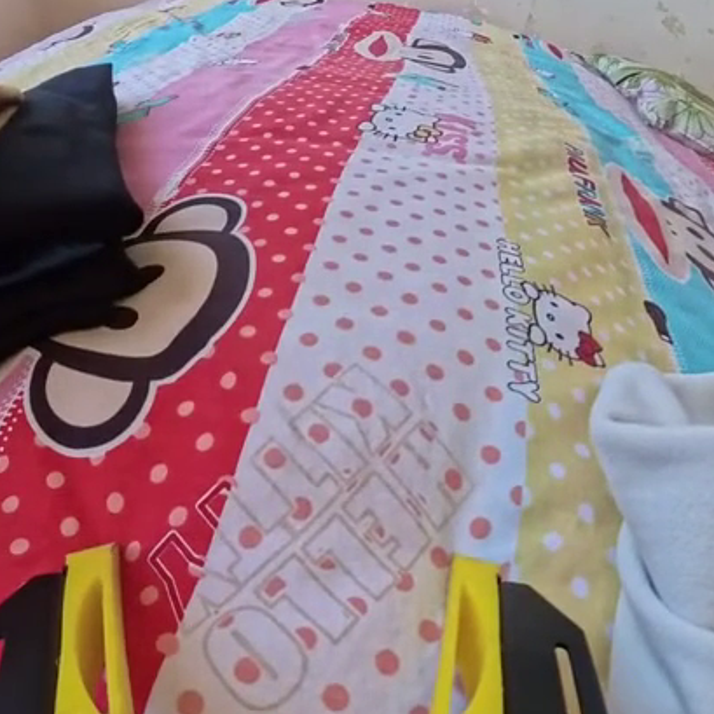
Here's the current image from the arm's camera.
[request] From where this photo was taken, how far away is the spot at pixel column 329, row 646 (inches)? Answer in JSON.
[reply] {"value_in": 4.7}
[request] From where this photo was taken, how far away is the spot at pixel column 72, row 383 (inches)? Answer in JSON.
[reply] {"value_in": 7.3}
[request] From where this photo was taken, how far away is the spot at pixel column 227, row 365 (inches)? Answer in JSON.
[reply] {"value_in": 7.7}
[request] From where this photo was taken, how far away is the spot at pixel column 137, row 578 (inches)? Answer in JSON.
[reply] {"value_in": 5.0}
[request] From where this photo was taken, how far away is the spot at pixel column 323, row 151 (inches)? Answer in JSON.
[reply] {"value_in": 14.3}
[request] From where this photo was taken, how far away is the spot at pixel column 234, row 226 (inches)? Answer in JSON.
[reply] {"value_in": 11.0}
